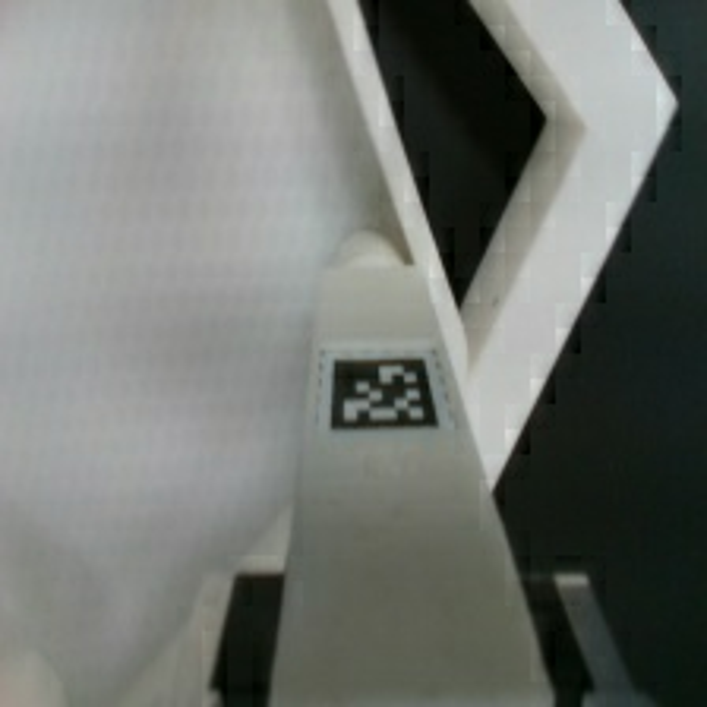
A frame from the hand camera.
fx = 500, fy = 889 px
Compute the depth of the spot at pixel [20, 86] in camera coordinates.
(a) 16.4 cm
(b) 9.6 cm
(a) 16.4 cm
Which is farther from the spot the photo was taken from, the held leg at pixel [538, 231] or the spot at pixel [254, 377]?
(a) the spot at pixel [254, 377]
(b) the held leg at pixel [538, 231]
(a) the spot at pixel [254, 377]
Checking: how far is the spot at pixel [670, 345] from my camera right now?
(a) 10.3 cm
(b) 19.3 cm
(b) 19.3 cm
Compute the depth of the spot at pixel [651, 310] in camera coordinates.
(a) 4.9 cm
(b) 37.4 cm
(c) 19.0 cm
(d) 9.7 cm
(c) 19.0 cm
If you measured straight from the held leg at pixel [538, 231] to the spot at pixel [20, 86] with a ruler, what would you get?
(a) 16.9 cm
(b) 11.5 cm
(a) 16.9 cm
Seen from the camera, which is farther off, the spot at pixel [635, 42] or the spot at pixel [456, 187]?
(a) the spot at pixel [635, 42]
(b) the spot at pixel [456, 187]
(b) the spot at pixel [456, 187]
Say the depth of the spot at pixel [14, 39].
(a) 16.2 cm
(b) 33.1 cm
(a) 16.2 cm
